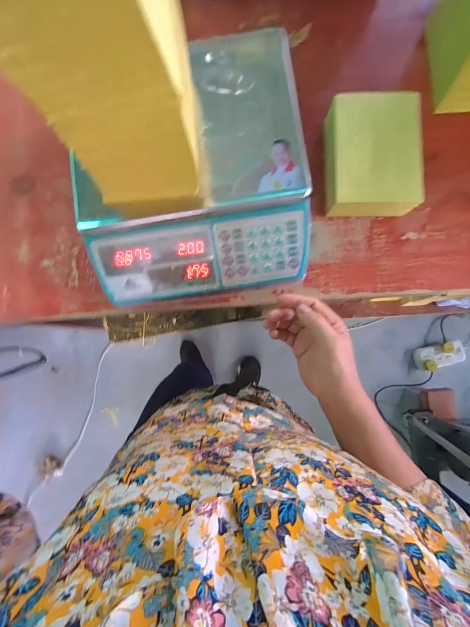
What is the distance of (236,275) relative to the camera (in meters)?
0.41

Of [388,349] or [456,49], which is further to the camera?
[388,349]

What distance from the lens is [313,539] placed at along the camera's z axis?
171 millimetres

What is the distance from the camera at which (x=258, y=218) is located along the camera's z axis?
37.5 centimetres

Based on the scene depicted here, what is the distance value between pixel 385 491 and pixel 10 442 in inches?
52.81

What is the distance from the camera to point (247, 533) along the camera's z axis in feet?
0.54

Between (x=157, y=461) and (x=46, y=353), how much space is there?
4.065 feet

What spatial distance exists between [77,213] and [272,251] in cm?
25.7

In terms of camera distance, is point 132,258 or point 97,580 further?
point 132,258

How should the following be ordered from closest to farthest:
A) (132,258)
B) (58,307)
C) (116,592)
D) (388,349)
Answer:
(116,592) < (132,258) < (58,307) < (388,349)

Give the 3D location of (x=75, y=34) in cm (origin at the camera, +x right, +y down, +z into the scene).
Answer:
(-10.8, -18.8, 19.3)

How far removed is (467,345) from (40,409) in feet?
6.15

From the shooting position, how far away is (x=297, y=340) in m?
0.39

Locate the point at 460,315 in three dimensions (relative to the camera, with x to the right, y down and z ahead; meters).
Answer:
(1.002, 0.010, 1.272)

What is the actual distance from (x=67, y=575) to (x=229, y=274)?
328 millimetres

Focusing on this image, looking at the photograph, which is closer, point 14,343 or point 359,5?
point 359,5

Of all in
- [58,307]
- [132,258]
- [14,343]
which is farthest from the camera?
[14,343]

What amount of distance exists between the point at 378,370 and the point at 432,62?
1168 mm

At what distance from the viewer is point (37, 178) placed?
0.49 meters

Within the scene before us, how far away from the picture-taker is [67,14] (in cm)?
18.2

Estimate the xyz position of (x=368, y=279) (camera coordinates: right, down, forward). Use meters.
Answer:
(0.203, -0.051, 0.438)

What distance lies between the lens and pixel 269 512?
0.572 ft

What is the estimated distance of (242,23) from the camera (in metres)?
0.48
